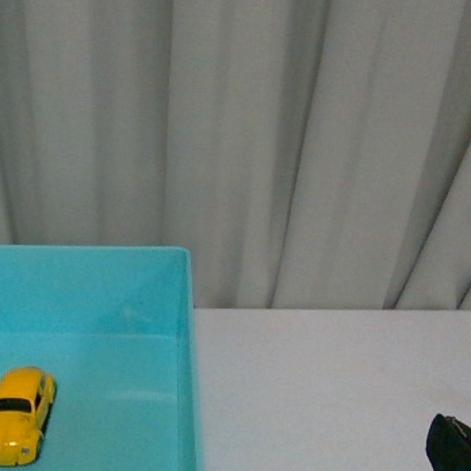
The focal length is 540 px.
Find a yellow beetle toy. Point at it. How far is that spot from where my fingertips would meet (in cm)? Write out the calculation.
Where the fingertips would meet: at (202, 420), depth ≈ 10.2 cm
Yellow beetle toy: at (22, 413), depth ≈ 40.2 cm
Ahead = object depth - fingertip depth = 40.2 - 10.2 = 30.0 cm
Right of the fingertips ≈ -10.8 cm
Down from the fingertips ≈ 5.8 cm
Distance = √(ahead² + right² + down²) = √(30.0² + (-10.8)² + 5.8²) = 32.4 cm
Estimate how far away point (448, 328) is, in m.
0.60
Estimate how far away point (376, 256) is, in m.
0.56
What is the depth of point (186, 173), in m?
0.51
